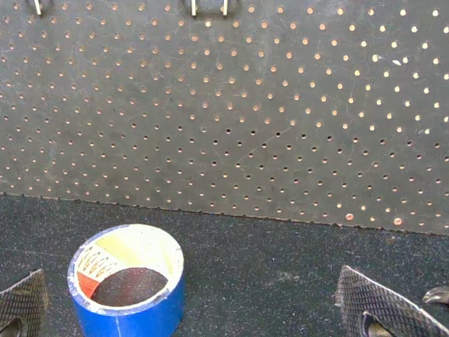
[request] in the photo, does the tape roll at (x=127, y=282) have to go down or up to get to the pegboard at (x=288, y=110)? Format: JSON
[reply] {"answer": "up"}
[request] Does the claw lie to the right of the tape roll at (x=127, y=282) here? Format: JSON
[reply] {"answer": true}
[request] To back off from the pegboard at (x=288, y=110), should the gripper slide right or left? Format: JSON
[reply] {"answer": "left"}
